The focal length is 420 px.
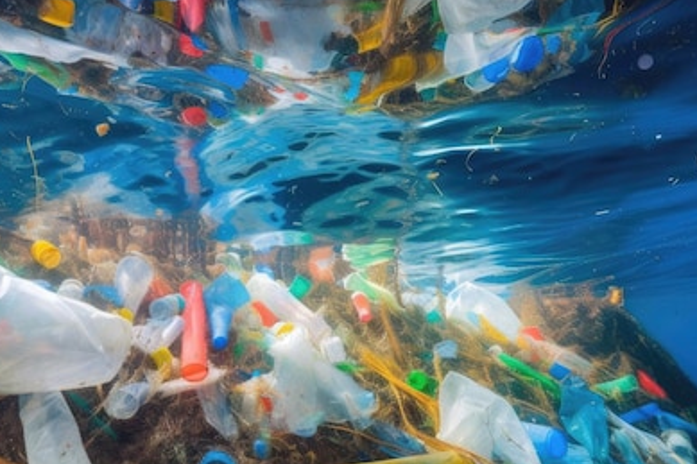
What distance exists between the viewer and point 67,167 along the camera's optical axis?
6.95 m

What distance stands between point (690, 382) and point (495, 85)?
8534 mm

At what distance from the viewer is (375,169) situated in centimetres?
799

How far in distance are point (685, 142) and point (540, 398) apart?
208 inches

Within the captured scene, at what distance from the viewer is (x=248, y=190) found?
8.46 metres

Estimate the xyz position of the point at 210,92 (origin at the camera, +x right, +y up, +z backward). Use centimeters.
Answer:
(-188, 183, -559)

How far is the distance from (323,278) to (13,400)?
669 cm

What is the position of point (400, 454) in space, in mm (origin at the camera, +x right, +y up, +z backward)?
(344, -1588, -2934)

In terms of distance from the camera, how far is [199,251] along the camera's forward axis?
11.0m

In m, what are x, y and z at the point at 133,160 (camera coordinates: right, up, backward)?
(-3.82, 1.25, -7.03)

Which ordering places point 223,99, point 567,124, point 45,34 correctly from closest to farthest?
point 45,34, point 223,99, point 567,124

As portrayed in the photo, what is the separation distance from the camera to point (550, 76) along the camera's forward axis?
576 cm

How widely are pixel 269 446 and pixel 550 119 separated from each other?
596cm

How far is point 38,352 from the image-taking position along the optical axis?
1957 mm

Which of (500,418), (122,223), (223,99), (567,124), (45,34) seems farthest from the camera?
(122,223)

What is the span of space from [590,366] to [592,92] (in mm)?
3987

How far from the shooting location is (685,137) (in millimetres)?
7667

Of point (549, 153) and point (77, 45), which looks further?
point (549, 153)

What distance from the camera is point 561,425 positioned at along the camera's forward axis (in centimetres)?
441

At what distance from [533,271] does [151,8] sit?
1457cm

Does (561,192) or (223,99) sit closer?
(223,99)

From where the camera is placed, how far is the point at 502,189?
8.90 meters

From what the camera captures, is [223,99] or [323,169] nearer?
[223,99]
